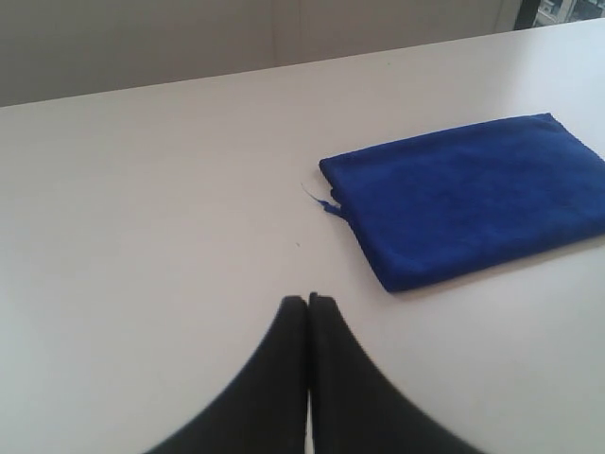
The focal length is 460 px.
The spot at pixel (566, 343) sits 37.0 cm from the camera.
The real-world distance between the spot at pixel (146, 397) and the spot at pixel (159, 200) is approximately 21.2 cm.
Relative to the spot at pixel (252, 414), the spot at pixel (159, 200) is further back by 42.0 cm.
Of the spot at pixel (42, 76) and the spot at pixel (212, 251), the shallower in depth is the spot at pixel (212, 251).
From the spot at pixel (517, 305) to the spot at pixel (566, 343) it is 4.4 cm.
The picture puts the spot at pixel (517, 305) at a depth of 39.7 cm.
